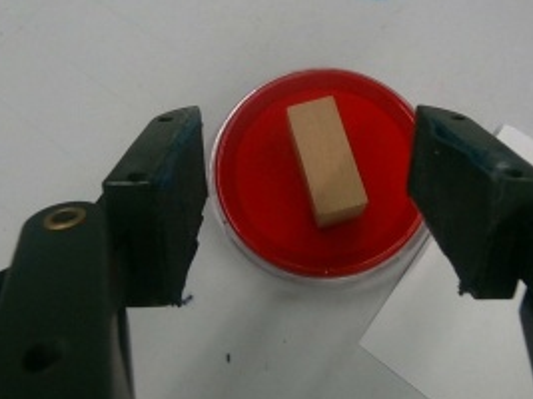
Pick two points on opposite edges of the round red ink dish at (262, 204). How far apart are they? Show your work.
True size ≈ 7.4 cm
Edge pixels: (304, 73), (324, 277)
Apparent size = √((324 − 304)² + (277 − 73)²) = 205 px
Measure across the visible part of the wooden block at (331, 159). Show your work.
True size ≈ 1.5 cm
Edge pixels: (302, 167), (352, 154)
Apparent size = √((352 − 302)² + (167 − 154)²) = 52 px
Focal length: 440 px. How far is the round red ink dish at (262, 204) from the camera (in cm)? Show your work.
Distance = focal length × true size ÷ apparent size = 440 × 7.4 ÷ 205 = 15.9 cm
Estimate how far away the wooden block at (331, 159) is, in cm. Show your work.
Distance = focal length × true size ÷ apparent size = 440 × 1.5 ÷ 52 = 12.7 cm
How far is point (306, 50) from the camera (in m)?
0.18
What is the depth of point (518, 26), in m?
0.18
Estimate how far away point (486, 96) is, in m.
0.17
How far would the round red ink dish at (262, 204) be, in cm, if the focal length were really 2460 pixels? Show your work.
Distance = focal length × true size ÷ apparent size = 2460 × 7.4 ÷ 205 = 88.8 cm
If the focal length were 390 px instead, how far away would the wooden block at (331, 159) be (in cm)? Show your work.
Distance = focal length × true size ÷ apparent size = 390 × 1.5 ÷ 52 = 11.2 cm
